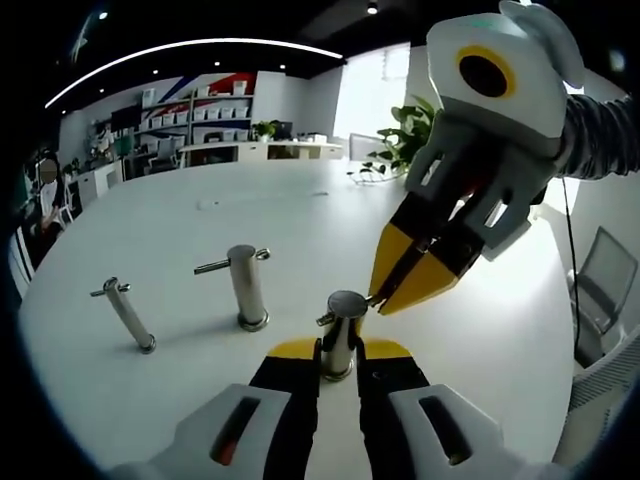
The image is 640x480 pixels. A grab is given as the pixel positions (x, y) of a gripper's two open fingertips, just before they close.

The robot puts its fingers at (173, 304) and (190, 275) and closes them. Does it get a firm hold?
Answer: No

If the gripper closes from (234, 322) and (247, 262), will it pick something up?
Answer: Yes

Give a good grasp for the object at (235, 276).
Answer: [[190, 292], [286, 285]]

